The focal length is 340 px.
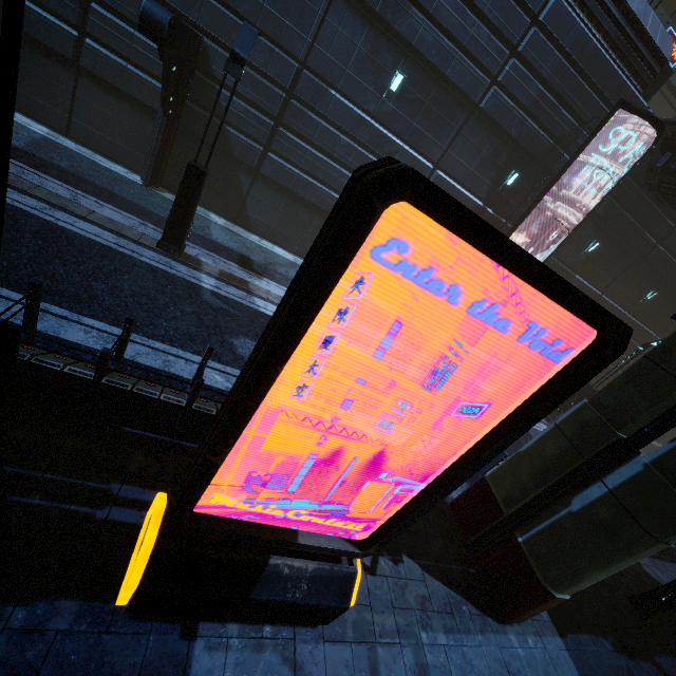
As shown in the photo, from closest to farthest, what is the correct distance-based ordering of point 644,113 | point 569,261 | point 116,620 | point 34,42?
point 116,620
point 34,42
point 644,113
point 569,261

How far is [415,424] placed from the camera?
951 cm

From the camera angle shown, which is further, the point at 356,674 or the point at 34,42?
the point at 34,42

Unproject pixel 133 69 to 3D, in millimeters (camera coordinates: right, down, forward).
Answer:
(-6496, -8543, 10742)

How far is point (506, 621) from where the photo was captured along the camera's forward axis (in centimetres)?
585

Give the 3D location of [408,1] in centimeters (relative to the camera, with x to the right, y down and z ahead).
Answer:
(221, -1058, 1062)

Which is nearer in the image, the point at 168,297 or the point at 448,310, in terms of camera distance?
the point at 168,297

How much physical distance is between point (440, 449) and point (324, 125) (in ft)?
40.8

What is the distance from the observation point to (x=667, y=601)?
791cm

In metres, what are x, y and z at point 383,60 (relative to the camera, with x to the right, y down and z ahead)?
(1.56, -9.43, 11.50)

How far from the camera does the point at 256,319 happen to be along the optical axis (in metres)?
9.23

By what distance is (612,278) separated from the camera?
17703 millimetres

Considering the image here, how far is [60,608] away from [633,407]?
25.6 feet

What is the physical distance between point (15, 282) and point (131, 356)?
237 centimetres

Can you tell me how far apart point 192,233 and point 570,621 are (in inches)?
548

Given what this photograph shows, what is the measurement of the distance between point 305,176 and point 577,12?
10.7 meters

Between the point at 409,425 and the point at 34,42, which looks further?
the point at 34,42

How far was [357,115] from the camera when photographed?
1212 cm

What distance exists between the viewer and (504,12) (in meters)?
11.0

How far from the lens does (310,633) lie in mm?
4285

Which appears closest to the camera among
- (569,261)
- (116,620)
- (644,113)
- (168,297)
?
(116,620)

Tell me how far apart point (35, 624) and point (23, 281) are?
5.48m

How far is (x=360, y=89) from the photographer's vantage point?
11.9 metres
